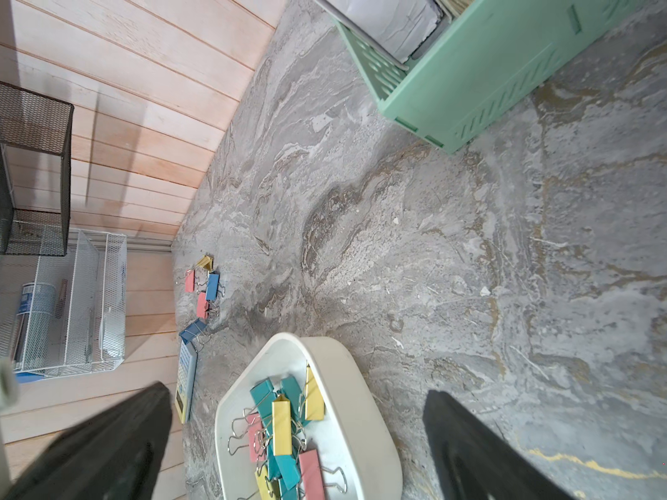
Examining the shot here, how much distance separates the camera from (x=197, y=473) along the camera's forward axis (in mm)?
573

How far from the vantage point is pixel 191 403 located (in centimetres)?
62.5

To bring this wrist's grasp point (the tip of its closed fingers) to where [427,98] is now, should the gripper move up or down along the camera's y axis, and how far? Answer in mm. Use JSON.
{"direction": "up", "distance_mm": 132}

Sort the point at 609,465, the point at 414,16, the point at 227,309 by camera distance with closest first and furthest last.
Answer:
1. the point at 609,465
2. the point at 414,16
3. the point at 227,309

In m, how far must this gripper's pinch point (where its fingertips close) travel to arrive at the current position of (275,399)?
0.262

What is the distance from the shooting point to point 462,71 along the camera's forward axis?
0.531 feet

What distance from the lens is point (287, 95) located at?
40.5 centimetres

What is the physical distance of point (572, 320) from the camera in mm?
178

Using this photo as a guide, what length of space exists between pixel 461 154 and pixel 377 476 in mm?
229

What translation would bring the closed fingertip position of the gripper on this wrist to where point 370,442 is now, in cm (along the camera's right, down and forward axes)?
(3.8, 8.8, 12.6)

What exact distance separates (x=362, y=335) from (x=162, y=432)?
8.47 inches

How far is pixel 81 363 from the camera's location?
0.579m

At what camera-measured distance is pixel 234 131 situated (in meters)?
0.531

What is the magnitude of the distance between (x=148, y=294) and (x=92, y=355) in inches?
8.30

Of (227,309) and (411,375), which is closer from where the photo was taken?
(411,375)

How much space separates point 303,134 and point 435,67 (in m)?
0.243

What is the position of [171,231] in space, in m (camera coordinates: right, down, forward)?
(-0.549, -0.057, 0.882)

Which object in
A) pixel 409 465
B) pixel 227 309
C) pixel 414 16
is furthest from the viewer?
pixel 227 309

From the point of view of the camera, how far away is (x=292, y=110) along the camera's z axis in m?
0.392

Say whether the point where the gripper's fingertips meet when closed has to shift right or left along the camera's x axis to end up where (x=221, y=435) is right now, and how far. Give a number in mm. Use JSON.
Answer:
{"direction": "left", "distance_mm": 138}

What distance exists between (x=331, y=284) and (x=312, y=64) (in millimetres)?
269

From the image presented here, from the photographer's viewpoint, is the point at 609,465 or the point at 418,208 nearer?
the point at 609,465

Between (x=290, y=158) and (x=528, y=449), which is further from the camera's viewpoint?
(x=290, y=158)

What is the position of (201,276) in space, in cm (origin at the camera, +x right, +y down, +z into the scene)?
(-31.2, 5.8, 62.6)

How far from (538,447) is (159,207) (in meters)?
0.897

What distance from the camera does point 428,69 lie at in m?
0.153

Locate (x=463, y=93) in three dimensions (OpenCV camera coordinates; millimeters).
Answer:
(76, -87, 176)
